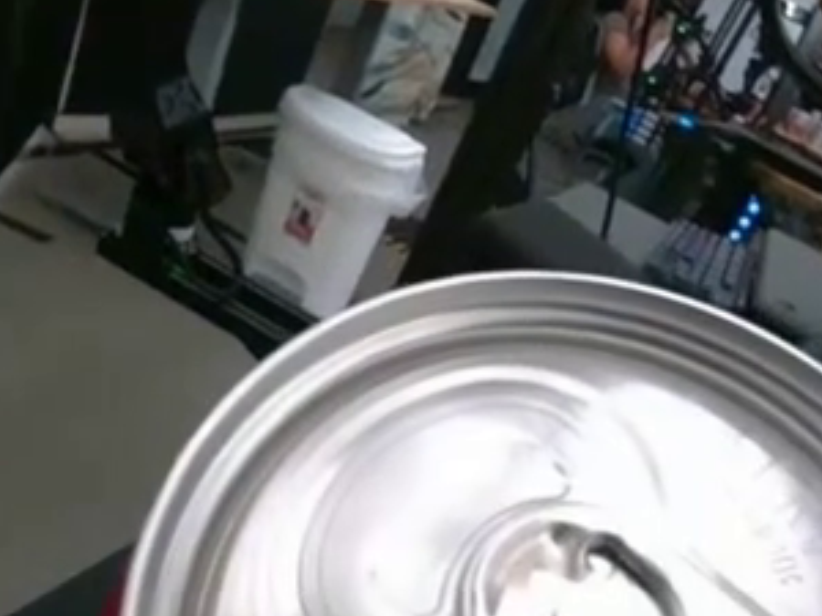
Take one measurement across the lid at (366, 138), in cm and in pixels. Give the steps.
Actual size ≈ 40.5 cm
Opposite edges: (283, 97), (420, 165)
Apparent size = sqrt((420 - 283)^2 + (165 - 97)^2) = 153 px
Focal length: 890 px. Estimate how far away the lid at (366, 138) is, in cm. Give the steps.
Distance from the camera = focal length * actual size / apparent size = 890 * 40.5 / 153 = 235.6 cm
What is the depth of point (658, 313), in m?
0.076
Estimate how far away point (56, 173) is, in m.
2.758
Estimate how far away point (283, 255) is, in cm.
248.7
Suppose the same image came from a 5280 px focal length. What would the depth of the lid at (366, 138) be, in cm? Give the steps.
Distance from the camera = focal length * actual size / apparent size = 5280 * 40.5 / 153 = 1397.6 cm
